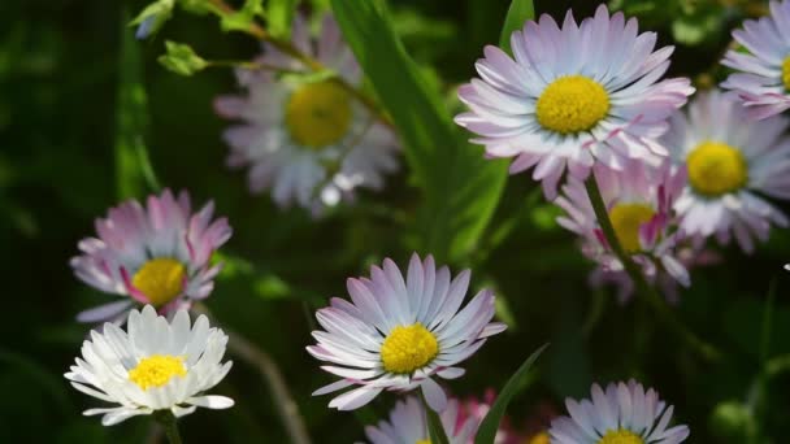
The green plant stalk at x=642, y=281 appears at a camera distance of two hundred four millimetres.
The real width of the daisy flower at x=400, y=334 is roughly nineteen millimetres.
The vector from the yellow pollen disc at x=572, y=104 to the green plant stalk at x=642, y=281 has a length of twenty-three millimetres.
